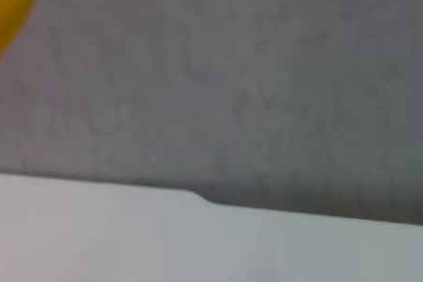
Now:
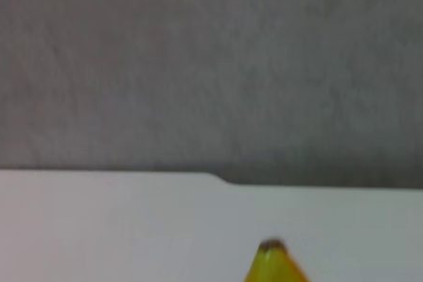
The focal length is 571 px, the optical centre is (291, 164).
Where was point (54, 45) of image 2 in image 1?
[55, 54]
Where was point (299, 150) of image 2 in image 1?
[283, 177]
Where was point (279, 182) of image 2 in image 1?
[261, 206]
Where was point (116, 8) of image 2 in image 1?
[120, 24]
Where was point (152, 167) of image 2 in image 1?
[138, 181]
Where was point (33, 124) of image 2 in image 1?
[25, 129]
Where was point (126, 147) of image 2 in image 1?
[114, 159]
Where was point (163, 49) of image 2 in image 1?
[160, 67]
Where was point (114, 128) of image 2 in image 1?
[105, 140]
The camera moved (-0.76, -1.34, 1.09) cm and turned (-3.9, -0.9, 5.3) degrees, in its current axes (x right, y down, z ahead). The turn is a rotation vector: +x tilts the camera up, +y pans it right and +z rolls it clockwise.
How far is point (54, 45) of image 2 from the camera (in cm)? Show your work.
In image 1: (55, 54)
Lens distortion: small
Corrected for the turn = (55, 54) rotated by (3.9, 0.9, -5.3) degrees = (51, 36)
Disparity in y = 36 − 45 = -9 px, too small to triangulate
Depth by eye ≈ 66.6 cm
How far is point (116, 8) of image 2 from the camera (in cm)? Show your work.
In image 1: (120, 24)
Lens distortion: small
Corrected for the turn = (120, 24) rotated by (3.9, 0.9, -5.3) degrees = (113, -1)
Disparity in y = -1 − 8 = -9 px, too small to triangulate
Depth by eye ≈ 60.4 cm
